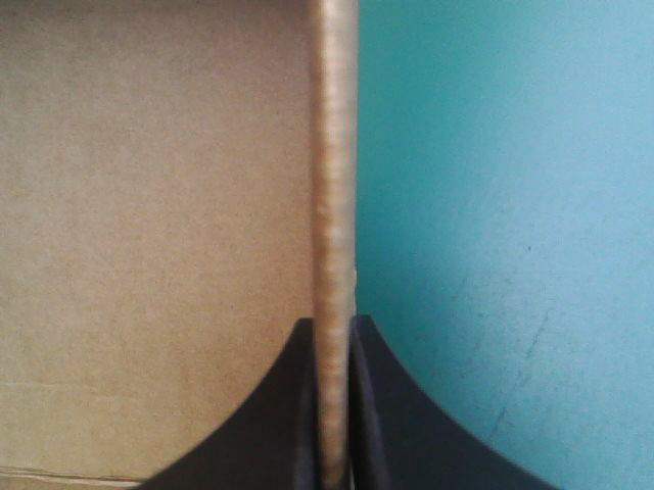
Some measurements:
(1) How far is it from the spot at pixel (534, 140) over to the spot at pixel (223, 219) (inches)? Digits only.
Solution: 8.6
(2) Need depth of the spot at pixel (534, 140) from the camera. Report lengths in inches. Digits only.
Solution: 12.2
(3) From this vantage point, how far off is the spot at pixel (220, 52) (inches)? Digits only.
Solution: 6.5
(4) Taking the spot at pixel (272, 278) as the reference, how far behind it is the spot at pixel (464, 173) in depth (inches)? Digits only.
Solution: 5.5
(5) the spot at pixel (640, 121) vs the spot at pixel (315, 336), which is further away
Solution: spot at pixel (640, 121)
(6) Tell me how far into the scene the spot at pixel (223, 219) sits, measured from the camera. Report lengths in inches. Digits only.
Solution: 6.9
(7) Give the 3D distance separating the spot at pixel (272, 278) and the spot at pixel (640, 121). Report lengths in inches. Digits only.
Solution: 9.6
